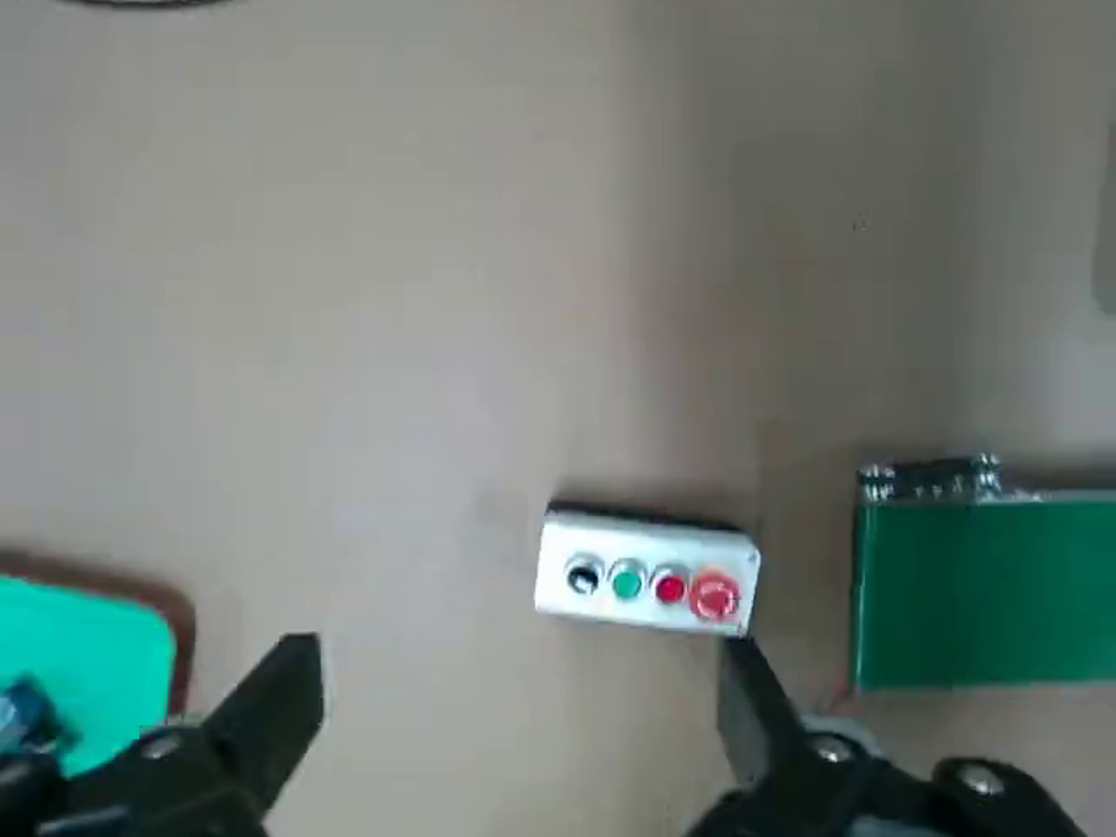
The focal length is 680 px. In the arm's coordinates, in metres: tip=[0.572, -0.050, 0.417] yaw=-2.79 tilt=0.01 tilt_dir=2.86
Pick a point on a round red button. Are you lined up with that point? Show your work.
Round red button: pixel (715, 592)
Where the gripper would land: (555, 421)
Gap right in the image ~ 0.121 m
Gap up in the image ~ -0.118 m
Image right, in the arm's axes = (cos(yaw), sin(yaw)) = (cos(-2.79), sin(-2.79)) = (-0.939, -0.344)
Image up, in the arm's axes = (-sin(yaw), cos(yaw)) = (0.344, -0.939)
Move = gap right * image right + gap up * image up = 0.121 * (-0.939, -0.344) + (-0.118) * (0.344, -0.939) = (-0.154, 0.069) m
New position = tip + move = (0.572, -0.050) + (-0.154, 0.069) = (0.418, 0.019) m
Distance to move = sqrt((-0.154)**2 + 0.069**2) = 0.169 m
Lined up (within 0.02 m)? 0.169 >= 0.02, so no
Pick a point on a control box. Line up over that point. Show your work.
Control box: pixel (611, 567)
Where the gripper would land: (555, 421)
Gap right in the image ~ 0.043 m
Gap up in the image ~ -0.105 m
Image right, in the arm's axes = (cos(yaw), sin(yaw)) = (cos(-2.79), sin(-2.79)) = (-0.939, -0.344)
Image up, in the arm's axes = (-sin(yaw), cos(yaw)) = (0.344, -0.939)
Move = gap right * image right + gap up * image up = 0.043 * (-0.939, -0.344) + (-0.105) * (0.344, -0.939) = (-0.076, 0.084) m
New position = tip + move = (0.572, -0.050) + (-0.076, 0.084) = (0.496, 0.034) m
Distance to move = sqrt((-0.076)**2 + 0.084**2) = 0.113 m
Lined up before moving (within 0.02 m)? 0.113 >= 0.02, so no
